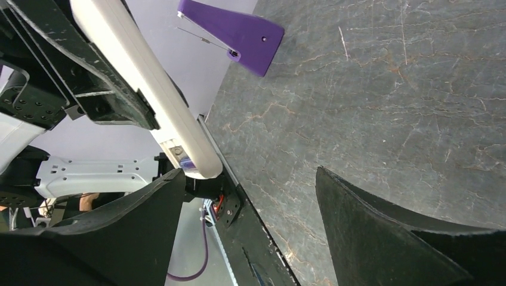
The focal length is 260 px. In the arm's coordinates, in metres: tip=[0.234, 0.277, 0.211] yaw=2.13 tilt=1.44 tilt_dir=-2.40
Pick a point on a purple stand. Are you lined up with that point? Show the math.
Purple stand: at (252, 35)
Going straight down, the gripper lands at: (410, 213)
Error right in the image ~ -0.173 m
Error up in the image ~ 0.363 m
Image right, in the arm's axes = (cos(yaw), sin(yaw)) = (cos(2.13), sin(2.13)) = (-0.531, 0.848)
Image up, in the arm's axes = (-sin(yaw), cos(yaw)) = (-0.848, -0.531)
Move = error right * image right + error up * image up = -0.173 * (-0.531, 0.848) + 0.363 * (-0.848, -0.531) = (-0.216, -0.339) m
New position = tip + move = (0.234, 0.277) + (-0.216, -0.339) = (0.018, -0.062) m
Distance to move = sqrt((-0.216)**2 + (-0.339)**2) = 0.402 m
Lined up (within 0.02 m)? 0.402 >= 0.02, so no
